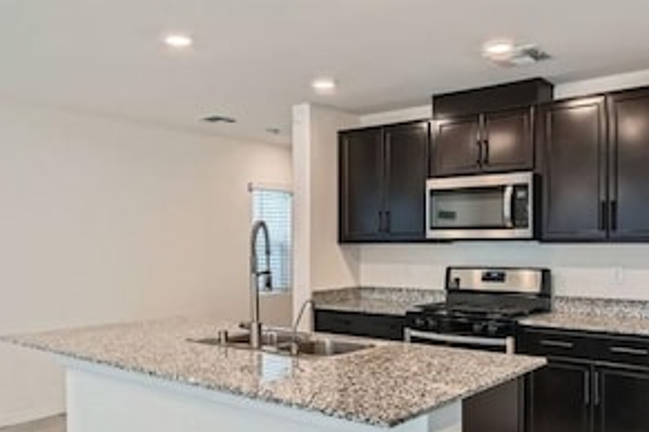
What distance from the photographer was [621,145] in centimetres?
387

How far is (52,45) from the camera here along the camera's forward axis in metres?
3.43

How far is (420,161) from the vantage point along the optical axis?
4.74 metres

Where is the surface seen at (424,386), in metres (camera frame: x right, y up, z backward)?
(0.31, -0.54, -2.02)

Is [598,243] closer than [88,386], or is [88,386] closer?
[88,386]

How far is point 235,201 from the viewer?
6.48 m

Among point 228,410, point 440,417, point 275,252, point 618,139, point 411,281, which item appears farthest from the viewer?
point 275,252

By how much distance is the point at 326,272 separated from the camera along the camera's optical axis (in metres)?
5.05

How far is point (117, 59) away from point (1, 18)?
756 millimetres

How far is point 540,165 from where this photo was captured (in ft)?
13.7

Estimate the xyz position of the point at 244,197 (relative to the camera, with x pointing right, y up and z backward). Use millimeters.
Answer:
(-825, 184, -6573)

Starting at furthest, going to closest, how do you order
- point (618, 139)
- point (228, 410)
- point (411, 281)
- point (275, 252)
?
point (275, 252) > point (411, 281) > point (618, 139) > point (228, 410)

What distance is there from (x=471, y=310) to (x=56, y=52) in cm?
293

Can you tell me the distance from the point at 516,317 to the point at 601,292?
68 cm

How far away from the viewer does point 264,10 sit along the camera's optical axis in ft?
9.55

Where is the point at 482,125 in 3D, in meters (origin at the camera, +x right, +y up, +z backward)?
(1.05, 0.60, -4.42)

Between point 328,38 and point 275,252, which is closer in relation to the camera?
point 328,38

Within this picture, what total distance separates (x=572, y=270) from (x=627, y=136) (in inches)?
37.7

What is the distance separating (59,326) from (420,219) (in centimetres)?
291

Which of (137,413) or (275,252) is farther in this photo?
(275,252)

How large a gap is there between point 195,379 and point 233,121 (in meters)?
3.70

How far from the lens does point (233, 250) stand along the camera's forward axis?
6.43 metres

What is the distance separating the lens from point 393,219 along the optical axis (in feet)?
15.9
